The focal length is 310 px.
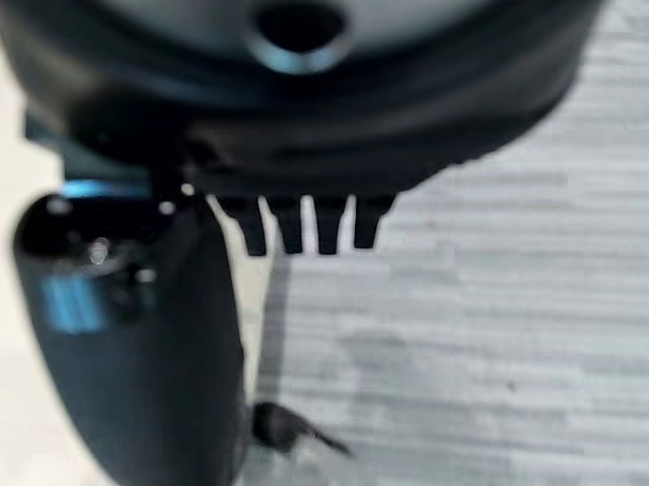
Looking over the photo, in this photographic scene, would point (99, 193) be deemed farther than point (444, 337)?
No

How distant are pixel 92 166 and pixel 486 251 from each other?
73.4 cm

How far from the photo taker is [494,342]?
59.6 centimetres

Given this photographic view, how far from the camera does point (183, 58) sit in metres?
0.04

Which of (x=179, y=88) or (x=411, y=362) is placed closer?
(x=179, y=88)

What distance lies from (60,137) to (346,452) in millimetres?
640

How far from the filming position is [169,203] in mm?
68

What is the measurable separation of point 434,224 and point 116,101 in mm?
730

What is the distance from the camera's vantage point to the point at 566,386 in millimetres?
547

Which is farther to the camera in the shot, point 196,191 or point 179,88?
point 196,191

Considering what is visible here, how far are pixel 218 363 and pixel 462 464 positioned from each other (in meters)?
0.62

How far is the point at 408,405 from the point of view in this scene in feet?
1.90

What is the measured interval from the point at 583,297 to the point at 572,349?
114mm

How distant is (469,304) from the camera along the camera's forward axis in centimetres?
63.5

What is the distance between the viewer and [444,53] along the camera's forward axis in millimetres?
44

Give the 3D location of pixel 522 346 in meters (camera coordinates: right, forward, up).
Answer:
(0.380, 0.585, -0.179)

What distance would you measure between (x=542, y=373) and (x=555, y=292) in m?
0.17

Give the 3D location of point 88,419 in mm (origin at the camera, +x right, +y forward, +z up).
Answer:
(-54, 70, -38)

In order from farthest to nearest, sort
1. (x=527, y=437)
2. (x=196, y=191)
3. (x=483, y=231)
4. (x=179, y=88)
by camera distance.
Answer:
(x=483, y=231)
(x=527, y=437)
(x=196, y=191)
(x=179, y=88)

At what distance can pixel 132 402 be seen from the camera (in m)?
0.07

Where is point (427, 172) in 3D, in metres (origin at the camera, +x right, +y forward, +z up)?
(0.022, 0.065, 0.017)

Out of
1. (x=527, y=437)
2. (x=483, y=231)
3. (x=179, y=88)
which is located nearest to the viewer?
(x=179, y=88)

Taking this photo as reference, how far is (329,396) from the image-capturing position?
0.61 meters
